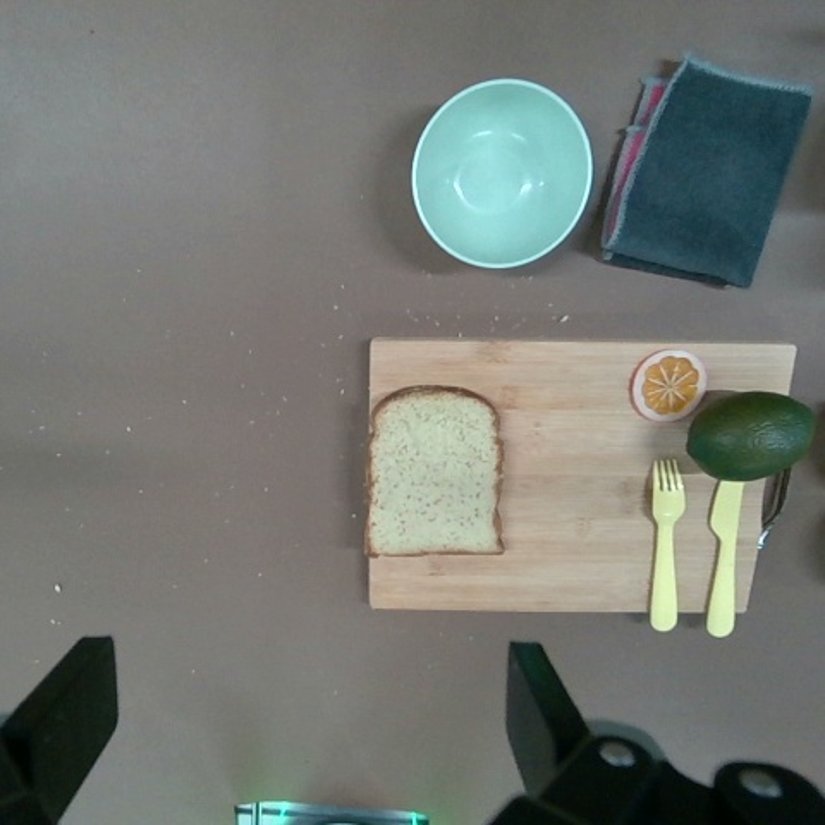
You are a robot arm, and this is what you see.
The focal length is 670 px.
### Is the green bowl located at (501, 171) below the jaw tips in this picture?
no

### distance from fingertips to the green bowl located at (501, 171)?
16.0 inches

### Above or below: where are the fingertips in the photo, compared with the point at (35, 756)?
above

